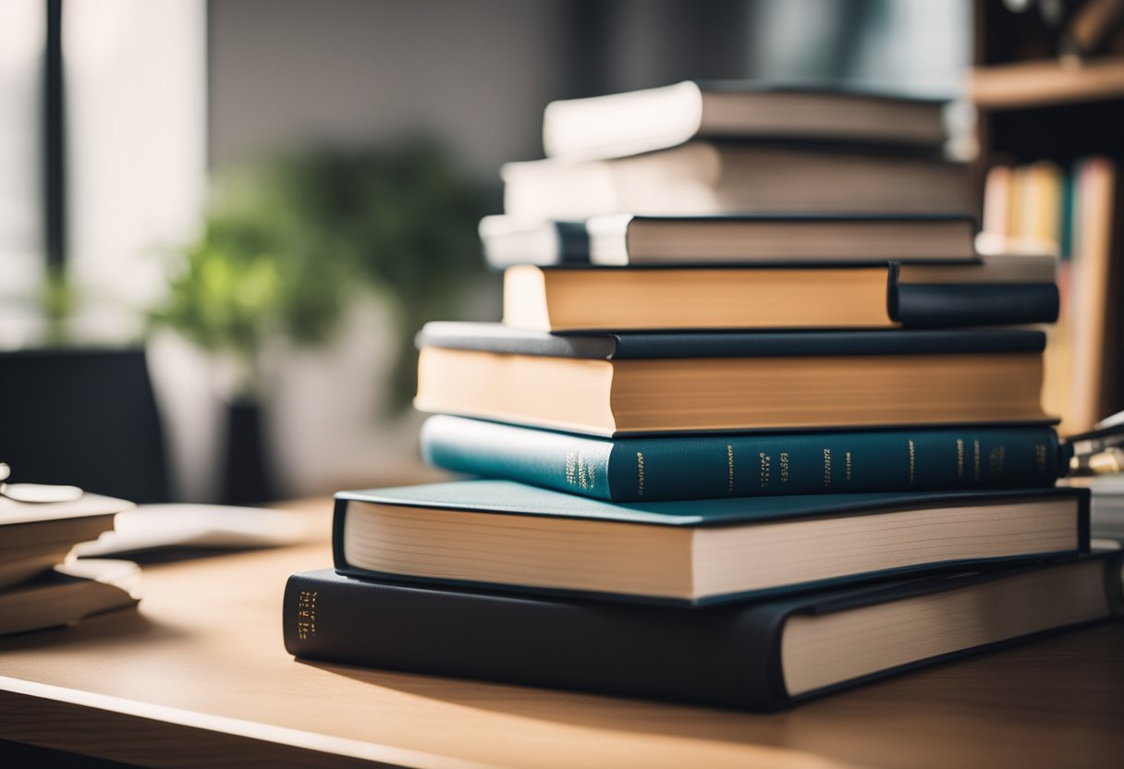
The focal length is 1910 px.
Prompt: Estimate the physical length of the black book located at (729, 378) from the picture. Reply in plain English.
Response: Probably 235 millimeters.

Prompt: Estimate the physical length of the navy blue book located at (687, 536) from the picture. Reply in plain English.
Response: 266 millimeters.

